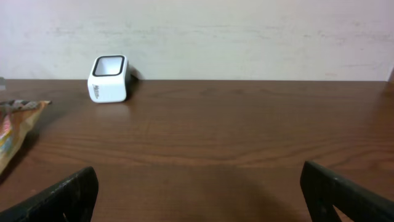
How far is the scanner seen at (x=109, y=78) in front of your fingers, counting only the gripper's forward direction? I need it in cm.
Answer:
37.9 cm
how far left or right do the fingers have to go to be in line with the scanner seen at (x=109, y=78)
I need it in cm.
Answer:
20.3 cm to the left
